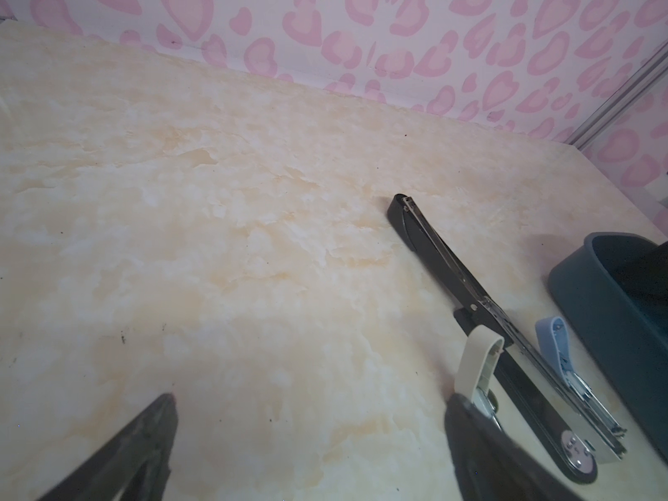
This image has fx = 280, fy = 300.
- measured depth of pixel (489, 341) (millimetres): 212
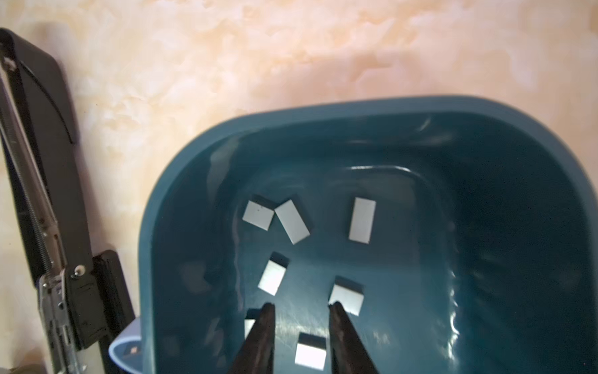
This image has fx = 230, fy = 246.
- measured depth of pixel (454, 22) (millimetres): 139
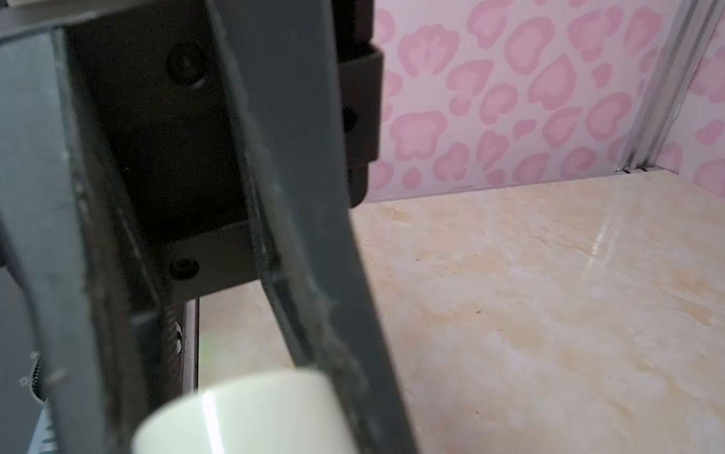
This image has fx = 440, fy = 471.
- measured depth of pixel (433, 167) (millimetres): 761
